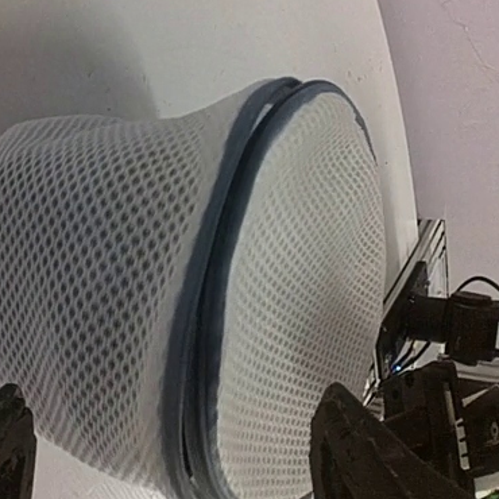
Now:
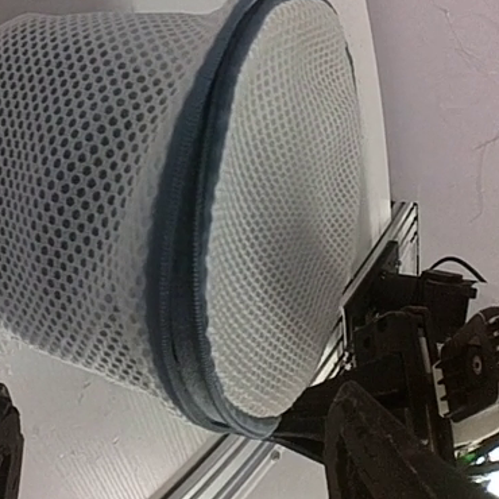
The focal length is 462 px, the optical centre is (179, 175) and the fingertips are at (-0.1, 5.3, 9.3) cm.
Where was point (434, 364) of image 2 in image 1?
[458, 420]
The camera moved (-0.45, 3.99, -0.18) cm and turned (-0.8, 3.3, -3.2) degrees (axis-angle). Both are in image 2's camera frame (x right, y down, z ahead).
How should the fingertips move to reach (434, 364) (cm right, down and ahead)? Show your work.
In image 1: (458, 420)
Lens distortion: too large to triangulate
Estimated depth ≈ 17.8 cm
Right of the camera ≈ 11.8 cm
Down from the camera ≈ 8.8 cm
From the fingertips = (right, down, depth) - fingertips = (11.8, 8.8, 17.8) - (-0.1, 5.3, 9.3) = (11.9, 3.5, 8.5) cm
Between the fingers? no
